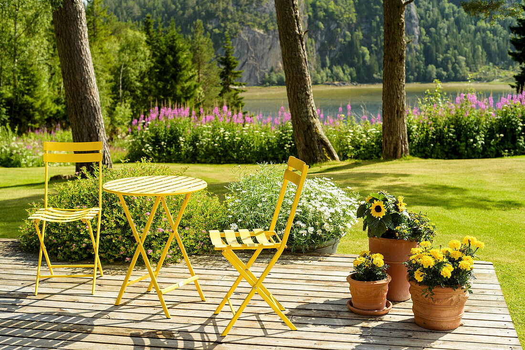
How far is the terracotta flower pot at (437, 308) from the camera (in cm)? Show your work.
Endpoints: (410, 295), (469, 295)
Physical size ≈ 34.8 cm
Size in the image = 469 - 410 = 59 px
Focal length ≈ 430 px
Distance = focal length × physical size / size in the image = 430 × 34.8 / 59 = 253.6 cm
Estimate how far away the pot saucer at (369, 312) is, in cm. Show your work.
Endpoints: (347, 307), (391, 307)
Physical size ≈ 28.5 cm
Size in the image = 391 - 347 = 44 px
Distance = focal length × physical size / size in the image = 430 × 28.5 / 44 = 278.5 cm
